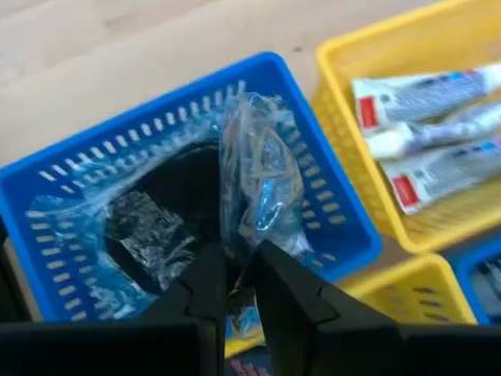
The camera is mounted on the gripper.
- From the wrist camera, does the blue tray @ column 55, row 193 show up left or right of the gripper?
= left
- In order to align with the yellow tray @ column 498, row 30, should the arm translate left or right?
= right
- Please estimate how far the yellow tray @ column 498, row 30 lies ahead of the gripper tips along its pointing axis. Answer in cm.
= 14.5
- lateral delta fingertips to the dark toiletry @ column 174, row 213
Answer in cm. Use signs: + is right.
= -2.7
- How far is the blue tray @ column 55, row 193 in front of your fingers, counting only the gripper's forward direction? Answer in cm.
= 6.4
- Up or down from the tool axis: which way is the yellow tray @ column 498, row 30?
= up
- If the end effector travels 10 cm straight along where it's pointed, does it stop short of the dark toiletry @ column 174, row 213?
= Nope
